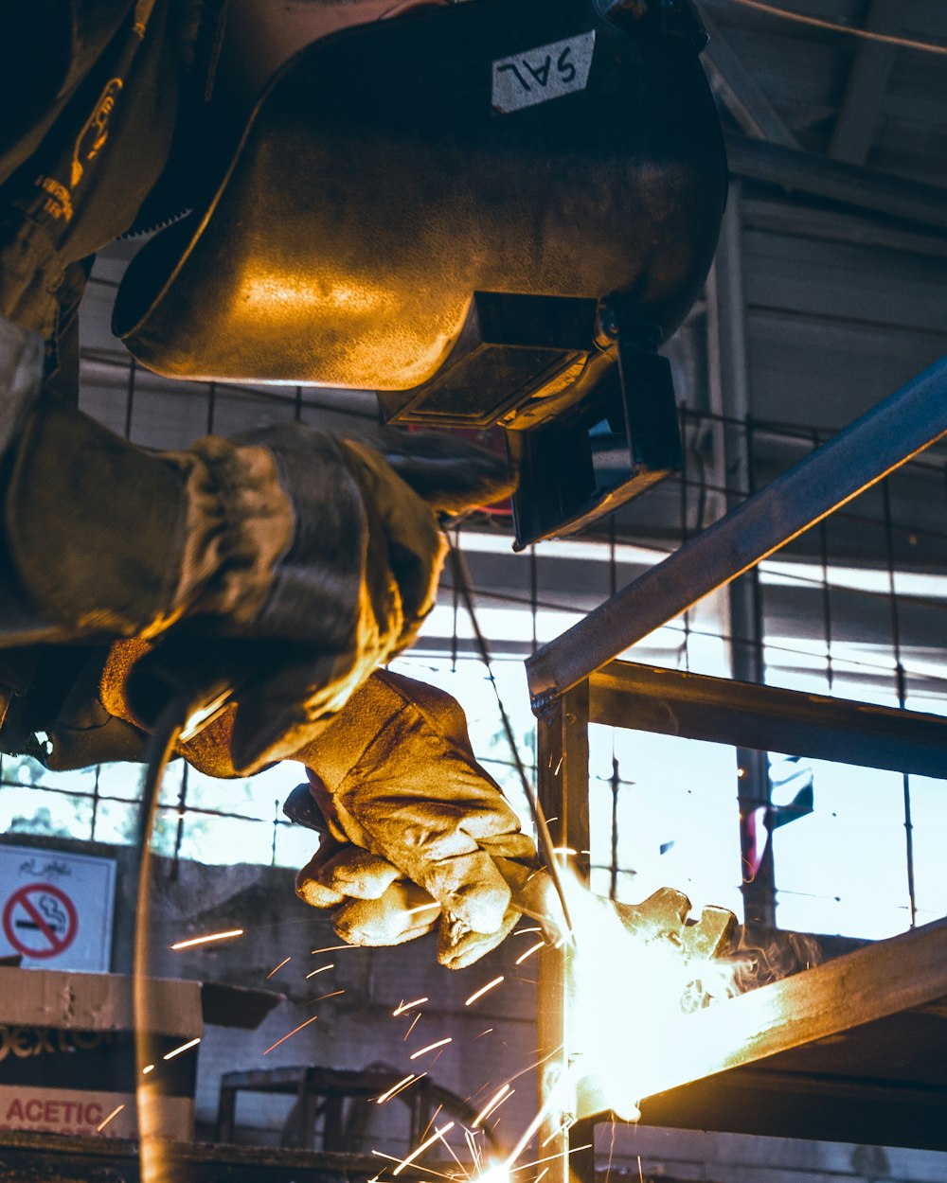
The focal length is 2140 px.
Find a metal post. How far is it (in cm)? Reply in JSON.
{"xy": [737, 493], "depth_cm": 476.2}
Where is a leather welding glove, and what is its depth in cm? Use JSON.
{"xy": [412, 824], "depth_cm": 149.0}
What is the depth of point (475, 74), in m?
1.299
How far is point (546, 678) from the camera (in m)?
1.744
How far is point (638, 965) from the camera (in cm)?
164.0
